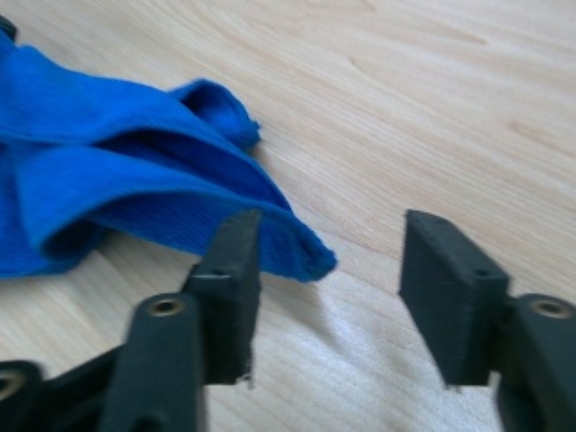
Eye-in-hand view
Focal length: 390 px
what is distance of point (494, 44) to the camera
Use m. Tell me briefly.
The distance from the camera to point (494, 44) is 0.213 meters.

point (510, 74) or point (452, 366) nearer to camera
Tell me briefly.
Weighing point (510, 74) against point (452, 366) for camera distance, the nearer is point (452, 366).

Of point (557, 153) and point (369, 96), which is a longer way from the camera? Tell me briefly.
Seen from the camera, of point (557, 153) and point (369, 96) the further one is point (369, 96).

